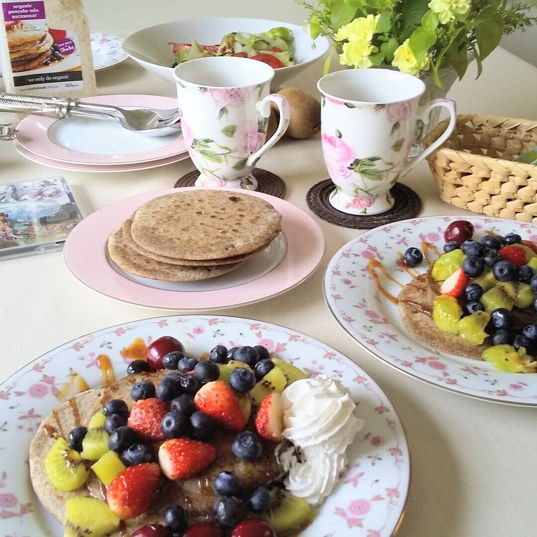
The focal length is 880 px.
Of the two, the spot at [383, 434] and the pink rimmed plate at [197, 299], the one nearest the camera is the spot at [383, 434].
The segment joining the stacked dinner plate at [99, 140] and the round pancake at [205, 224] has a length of 24.1 cm.
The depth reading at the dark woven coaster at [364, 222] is 78.7 cm.
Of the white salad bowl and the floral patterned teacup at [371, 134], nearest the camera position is the floral patterned teacup.
